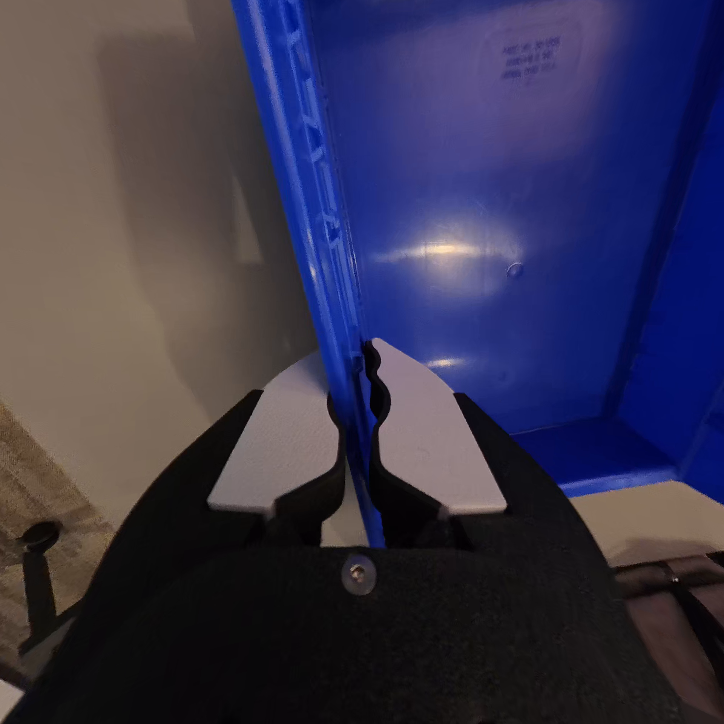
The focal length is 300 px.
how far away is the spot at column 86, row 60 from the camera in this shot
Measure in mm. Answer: 126mm.
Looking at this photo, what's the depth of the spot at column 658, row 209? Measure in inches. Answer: 6.6in.
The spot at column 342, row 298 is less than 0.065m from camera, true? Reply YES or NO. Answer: NO.
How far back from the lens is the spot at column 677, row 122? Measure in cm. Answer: 15.0cm.
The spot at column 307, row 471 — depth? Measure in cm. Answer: 7.0cm.
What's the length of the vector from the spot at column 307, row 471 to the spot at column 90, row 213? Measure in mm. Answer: 178mm.
